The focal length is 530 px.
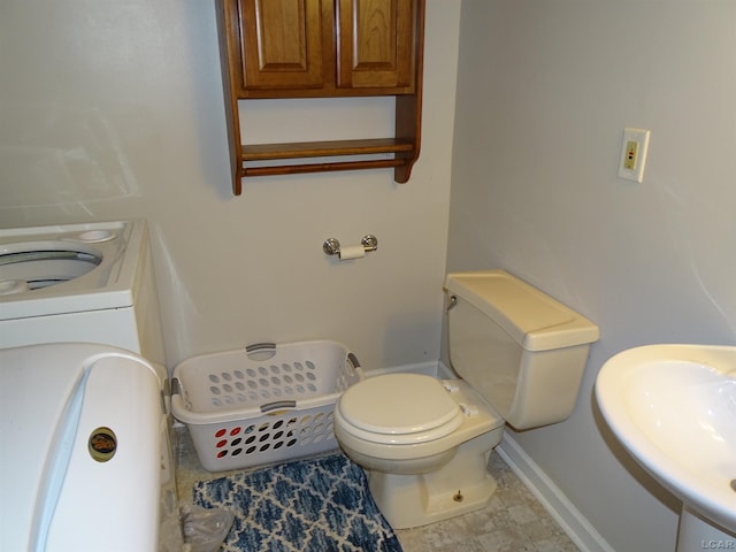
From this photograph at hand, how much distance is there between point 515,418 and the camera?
164 cm

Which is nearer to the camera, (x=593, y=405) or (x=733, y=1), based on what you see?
(x=733, y=1)

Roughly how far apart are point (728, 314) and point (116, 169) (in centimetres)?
184

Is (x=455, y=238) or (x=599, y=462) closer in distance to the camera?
(x=599, y=462)

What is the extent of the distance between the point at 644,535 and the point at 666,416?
642 millimetres

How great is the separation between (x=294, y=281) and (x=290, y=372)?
396 millimetres

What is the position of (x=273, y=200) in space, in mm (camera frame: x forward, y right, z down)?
(2059, -365, -290)

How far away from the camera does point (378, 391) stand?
68.8 inches

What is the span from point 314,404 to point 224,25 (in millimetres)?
1277

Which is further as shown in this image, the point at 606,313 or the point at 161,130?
the point at 161,130

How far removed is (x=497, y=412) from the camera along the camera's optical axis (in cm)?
174

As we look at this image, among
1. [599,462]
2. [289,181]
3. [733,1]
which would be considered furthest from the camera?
[289,181]

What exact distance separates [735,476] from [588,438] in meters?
0.73

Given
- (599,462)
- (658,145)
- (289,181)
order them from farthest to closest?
(289,181)
(599,462)
(658,145)

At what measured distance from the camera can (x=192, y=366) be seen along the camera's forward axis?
6.98ft

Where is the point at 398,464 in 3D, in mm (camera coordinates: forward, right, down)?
(1606, 92, 565)

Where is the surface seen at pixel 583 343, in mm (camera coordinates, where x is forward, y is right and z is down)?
(1526, 615, 192)

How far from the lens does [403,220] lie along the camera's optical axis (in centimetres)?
226

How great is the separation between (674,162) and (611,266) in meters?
0.33

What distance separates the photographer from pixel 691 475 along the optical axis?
2.48 ft

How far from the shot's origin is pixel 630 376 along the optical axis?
1.02 metres

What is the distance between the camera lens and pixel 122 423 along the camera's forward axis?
0.65 meters

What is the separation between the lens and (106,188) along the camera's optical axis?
1859 mm
